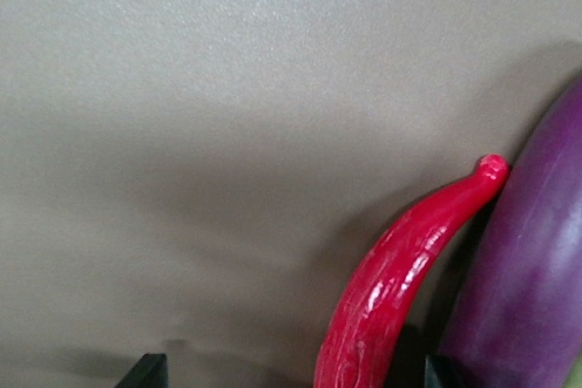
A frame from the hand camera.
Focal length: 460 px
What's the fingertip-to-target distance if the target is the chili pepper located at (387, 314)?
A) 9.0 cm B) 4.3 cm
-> B
